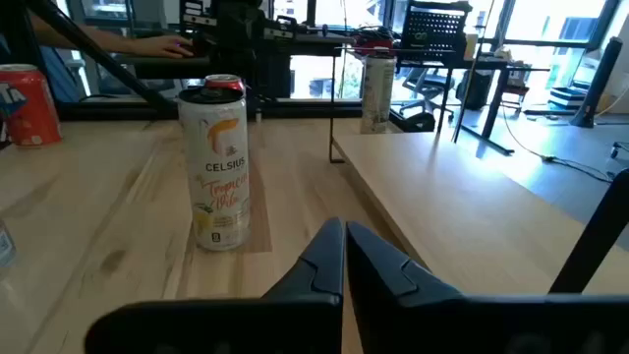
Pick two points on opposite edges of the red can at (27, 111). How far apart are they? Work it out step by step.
Actual span ≈ 12.4 cm
Edges: (17, 64), (36, 146)
Span in pixels = √((36 - 17)² + (146 - 64)²) = 84 px
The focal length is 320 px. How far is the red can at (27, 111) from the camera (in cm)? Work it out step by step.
Distance from the camera = focal length · actual span / span in pixels = 320 · 12.4 / 84 = 47.2 cm
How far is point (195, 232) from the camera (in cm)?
32.9
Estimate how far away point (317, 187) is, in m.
0.463
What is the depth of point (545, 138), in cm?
341.1
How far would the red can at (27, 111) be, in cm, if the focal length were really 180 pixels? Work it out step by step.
Distance from the camera = focal length · actual span / span in pixels = 180 · 12.4 / 84 = 26.6 cm
